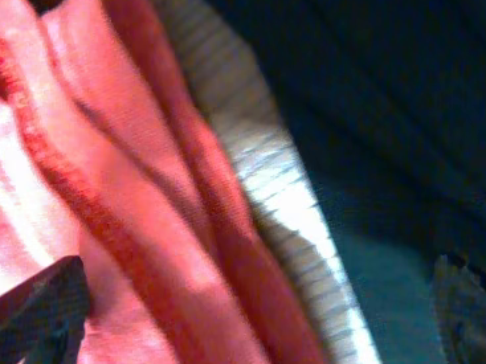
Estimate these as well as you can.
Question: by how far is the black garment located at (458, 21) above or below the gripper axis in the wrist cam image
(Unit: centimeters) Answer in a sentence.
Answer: It's 5.6 centimeters up.

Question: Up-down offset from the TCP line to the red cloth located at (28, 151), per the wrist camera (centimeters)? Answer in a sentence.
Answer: Jog 2.5 centimeters up.

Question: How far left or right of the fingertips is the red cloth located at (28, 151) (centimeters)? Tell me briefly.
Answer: Around 5.4 centimeters left.

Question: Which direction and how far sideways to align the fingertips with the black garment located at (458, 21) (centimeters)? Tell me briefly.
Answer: About 4.0 centimeters right.

